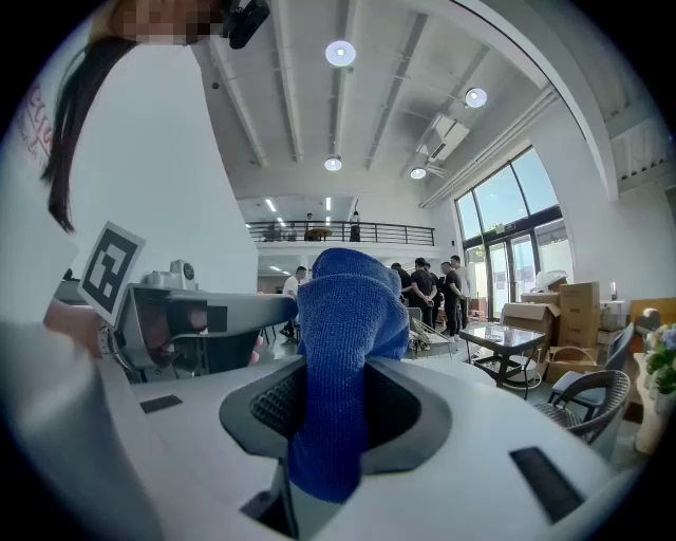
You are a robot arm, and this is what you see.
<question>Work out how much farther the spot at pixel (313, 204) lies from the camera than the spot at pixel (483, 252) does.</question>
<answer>Approximately 3.12 metres.</answer>
